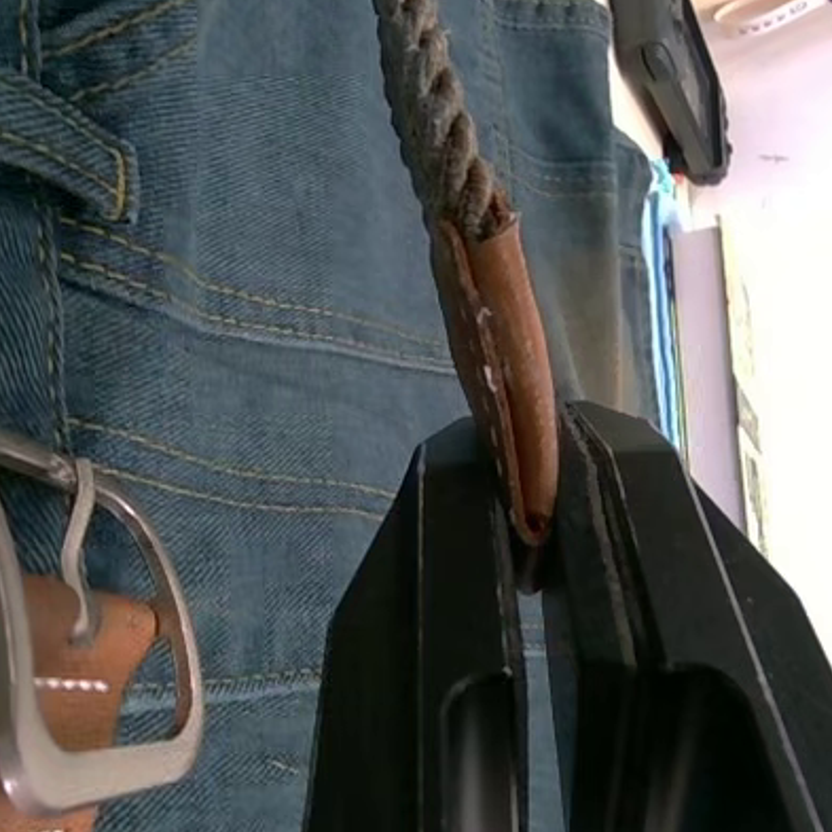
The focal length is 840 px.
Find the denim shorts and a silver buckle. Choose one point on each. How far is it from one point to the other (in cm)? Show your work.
Denim shorts: at (109, 212), depth ≈ 12.5 cm
Silver buckle: at (51, 780), depth ≈ 8.5 cm
Gap across the image ≈ 7.0 cm
Depth gap = 12.5 - 8.5 = 4.0 cm
Straight-line distance = sqrt(gap across the image^2 + depth gap^2) = sqrt(7.0^2 + 4.0^2) = 8.1 cm
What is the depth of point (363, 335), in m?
0.210
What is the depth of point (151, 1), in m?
0.132
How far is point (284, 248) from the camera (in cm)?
18.7
